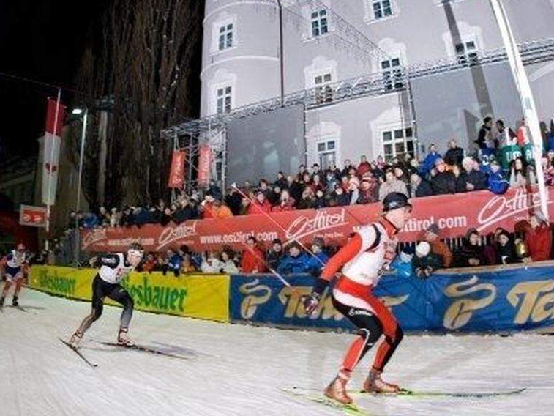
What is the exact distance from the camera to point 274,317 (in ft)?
40.0

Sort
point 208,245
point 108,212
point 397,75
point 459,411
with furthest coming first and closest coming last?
1. point 108,212
2. point 397,75
3. point 208,245
4. point 459,411

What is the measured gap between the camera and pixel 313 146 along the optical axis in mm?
24828

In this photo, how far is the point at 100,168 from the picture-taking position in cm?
2996

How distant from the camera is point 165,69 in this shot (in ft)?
91.7

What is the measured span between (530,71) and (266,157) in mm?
12602

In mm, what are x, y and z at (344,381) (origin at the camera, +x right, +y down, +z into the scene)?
(737, 1895, 5341)

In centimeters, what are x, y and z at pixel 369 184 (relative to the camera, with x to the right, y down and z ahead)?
(272, -70, 1422)

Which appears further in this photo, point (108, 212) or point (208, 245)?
point (108, 212)

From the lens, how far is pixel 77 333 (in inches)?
343

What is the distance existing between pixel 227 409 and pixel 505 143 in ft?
46.9

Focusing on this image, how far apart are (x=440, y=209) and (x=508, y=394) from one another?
7.19 meters

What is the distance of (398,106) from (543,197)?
12757 millimetres

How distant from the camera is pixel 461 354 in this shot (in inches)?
326

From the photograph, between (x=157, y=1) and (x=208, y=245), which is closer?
(x=208, y=245)

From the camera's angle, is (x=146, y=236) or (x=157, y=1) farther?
(x=157, y=1)

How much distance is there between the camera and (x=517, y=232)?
10932 mm

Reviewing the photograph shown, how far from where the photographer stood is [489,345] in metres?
8.67

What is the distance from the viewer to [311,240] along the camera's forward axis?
14.5 m

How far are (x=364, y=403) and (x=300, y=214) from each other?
9.79 meters

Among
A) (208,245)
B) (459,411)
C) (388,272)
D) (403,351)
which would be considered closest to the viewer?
(459,411)

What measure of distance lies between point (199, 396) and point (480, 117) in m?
17.5

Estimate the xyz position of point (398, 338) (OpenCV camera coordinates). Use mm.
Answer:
(1386, 1477, 5540)
